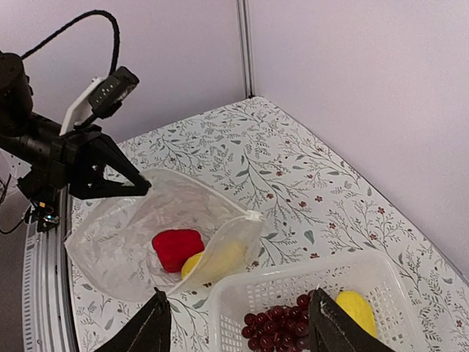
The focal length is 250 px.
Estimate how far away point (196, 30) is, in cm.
71.3
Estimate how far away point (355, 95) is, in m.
0.499
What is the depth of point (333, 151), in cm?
63.2
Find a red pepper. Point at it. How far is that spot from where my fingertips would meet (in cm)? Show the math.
Where the fingertips would meet: pixel (238, 302), depth ≈ 9.3 cm
Red pepper: pixel (176, 246), depth ≈ 40.0 cm
Ahead = object depth - fingertip depth = 40.0 - 9.3 = 30.7 cm
Right of the fingertips ≈ -10.1 cm
Down from the fingertips ≈ 6.9 cm
Straight-line distance = sqrt(ahead^2 + right^2 + down^2) = sqrt(30.7^2 + (-10.1)^2 + 6.9^2) = 33.0 cm
